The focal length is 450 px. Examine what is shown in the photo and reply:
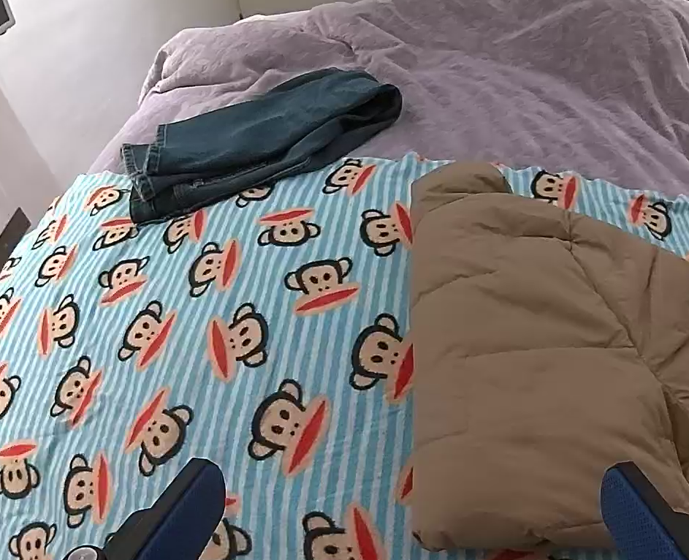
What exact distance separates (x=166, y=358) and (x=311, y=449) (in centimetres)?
19.2

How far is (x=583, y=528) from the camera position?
217mm

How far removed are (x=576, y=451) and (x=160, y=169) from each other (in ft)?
1.984

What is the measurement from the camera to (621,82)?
2.290 ft

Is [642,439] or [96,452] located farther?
[96,452]

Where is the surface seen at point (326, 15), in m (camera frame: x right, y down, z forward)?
(-0.064, -0.634, 0.952)

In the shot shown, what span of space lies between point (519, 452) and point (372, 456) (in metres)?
0.150

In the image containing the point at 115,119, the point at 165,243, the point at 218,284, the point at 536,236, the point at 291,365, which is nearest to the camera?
the point at 536,236

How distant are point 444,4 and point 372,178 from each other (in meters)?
0.615

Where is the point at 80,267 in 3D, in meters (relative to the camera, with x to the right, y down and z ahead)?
(-0.377, -0.028, 0.566)

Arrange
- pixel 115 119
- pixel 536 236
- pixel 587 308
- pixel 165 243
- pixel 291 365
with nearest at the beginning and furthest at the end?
1. pixel 587 308
2. pixel 536 236
3. pixel 291 365
4. pixel 165 243
5. pixel 115 119

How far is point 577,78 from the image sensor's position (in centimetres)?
76.0

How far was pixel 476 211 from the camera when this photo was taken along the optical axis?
1.281 feet

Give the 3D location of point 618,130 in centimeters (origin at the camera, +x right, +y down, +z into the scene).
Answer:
(47.5, -28.4, 67.0)

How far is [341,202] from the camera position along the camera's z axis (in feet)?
1.924

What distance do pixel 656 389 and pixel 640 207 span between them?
38.5 cm

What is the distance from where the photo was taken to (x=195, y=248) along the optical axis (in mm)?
565

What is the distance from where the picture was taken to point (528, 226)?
1.223 ft

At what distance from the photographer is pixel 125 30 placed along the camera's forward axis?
1.617m

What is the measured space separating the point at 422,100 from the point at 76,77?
1.451 m

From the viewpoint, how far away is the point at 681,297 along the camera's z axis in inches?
11.27

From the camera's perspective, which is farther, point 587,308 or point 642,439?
point 587,308

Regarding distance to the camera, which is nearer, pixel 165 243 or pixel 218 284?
pixel 218 284
